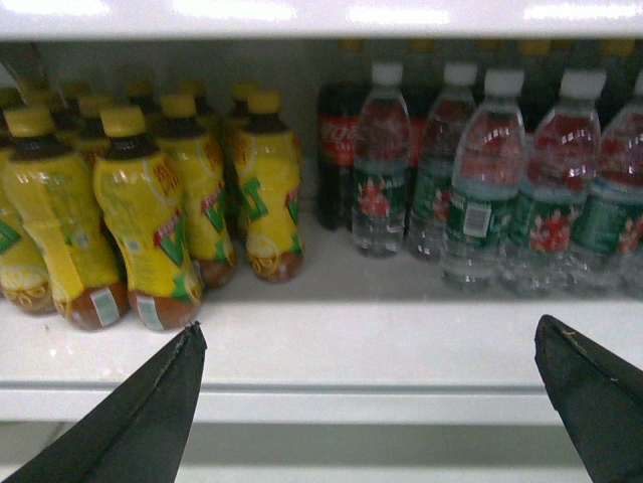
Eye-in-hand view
### Guess how far pixel <602, 218> is from the lens. Reply in plain English.
The distance from the camera to pixel <602, 218> is 39.4cm.

### Using depth, how far is pixel <546, 280> from pixel <602, 218>? Reply in plain English.
The estimated distance from pixel <602, 218> to pixel <546, 280> is 8.1cm.

### How far away does pixel <546, 280> sit from the point where this was shot? Reply in plain English.
The distance between the lens and pixel <546, 280> is 43.1cm.

### nearer the camera? pixel <226, 294> or pixel <23, 173>
Reply in plain English.
Looking at pixel <226, 294> and pixel <23, 173>, what sits nearer the lens is pixel <23, 173>.

### Not the pixel distance, the real one: how far is pixel <451, 85> from pixel <23, 173>? Reply in plain English.
The estimated distance from pixel <23, 173> to pixel <451, 85> is 39.4cm.

### What is the distance between the camera and pixel <282, 398>? Reply in plain English.
Measured from the camera, pixel <282, 398> is 34.5cm away.

### What's the 3D distance pixel <282, 398> to pixel <226, 294>? Reply in plain English.
Between pixel <282, 398> and pixel <226, 294>, the distance is 15.2cm.

### From this vantage point, how far off is pixel <451, 85>? Reply in plain English.
Seen from the camera, pixel <451, 85> lies at a depth of 41.5cm.

